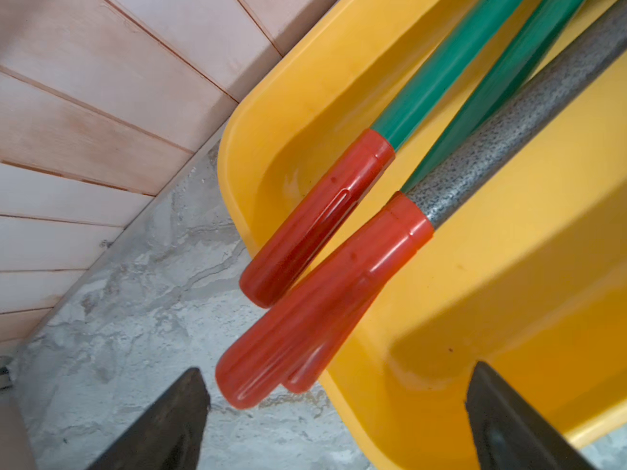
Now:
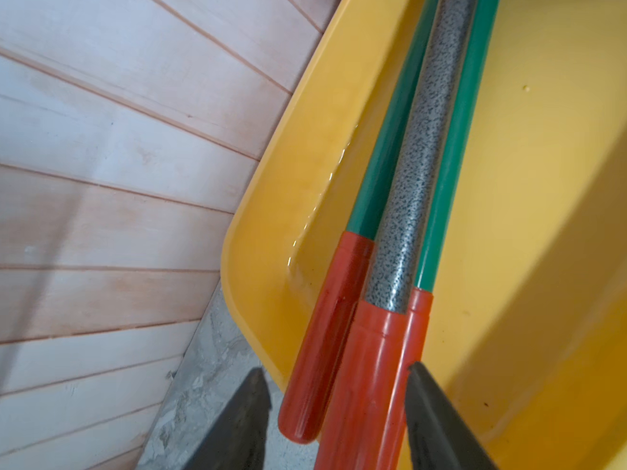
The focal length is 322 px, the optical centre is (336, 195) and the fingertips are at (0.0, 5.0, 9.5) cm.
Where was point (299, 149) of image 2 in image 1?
[343, 46]
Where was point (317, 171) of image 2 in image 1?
[347, 77]
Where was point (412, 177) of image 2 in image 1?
[514, 122]
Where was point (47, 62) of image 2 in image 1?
out of view
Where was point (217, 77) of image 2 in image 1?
out of view
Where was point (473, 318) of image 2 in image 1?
[465, 273]
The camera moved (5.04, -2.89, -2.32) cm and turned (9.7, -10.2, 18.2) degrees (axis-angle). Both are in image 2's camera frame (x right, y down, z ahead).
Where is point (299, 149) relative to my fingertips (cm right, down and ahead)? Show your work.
Match in image 1: (343, 46)
Lens distortion: small
With the camera's turn undone = (343, 46) rotated by (-9.7, 10.2, -18.2) degrees = (362, 103)
Disparity in x = 362 − 299 = 63 px
Pixels from centre = 362 − 336 = 26 px
Depth = (focal length × move right − pixels from centre × move ahead) / disparity = (322 × 5.04 − 26 × (-2.32)) / 63 = (1622.88 − (-60.32)) / 63 = 1683.2 / 63 = 26.7 cm
Right of the camera ≈ -3.1 cm
Down from the camera ≈ -3.6 cm
From the fingertips = (right, down, depth) − fingertips = (-3.1, -3.6, 26.7) − (0.0, 5.0, 9.5) = (-3.1, -8.6, 17.2) cm
Would the fingertips close on that exact spot? no
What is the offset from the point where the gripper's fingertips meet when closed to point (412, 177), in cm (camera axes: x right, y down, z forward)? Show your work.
Match in image 1: (514, 122)
Lens distortion: small
With the camera's turn undone = (514, 122) rotated by (-9.7, 10.2, -18.2) degrees = (560, 107)
Disparity in x = 560 − 412 = 148 px
Pixels from centre = 560 − 336 = 224 px
Depth = (focal length × move right − pixels from centre × move ahead) / disparity = (322 × 5.04 − 224 × (-2.32)) / 148 = (1622.88 − (-519.68)) / 148 = 2142.56 / 148 = 14.5 cm
Right of the camera = (x − centre x) × depth / focal length = (412 − 336) × 14.5 / 322 = 3.4 cm
Down from the camera = (y − centre y) × depth / focal length = (177 − 195) × 14.5 / 322 = -0.8 cm
From the fingertips = (right, down, depth) − fingertips = (3.4, -0.8, 14.5) − (0.0, 5.0, 9.5) = (3.4, -5.8, 5.0) cm
Would the fingertips close on that exact spot? no
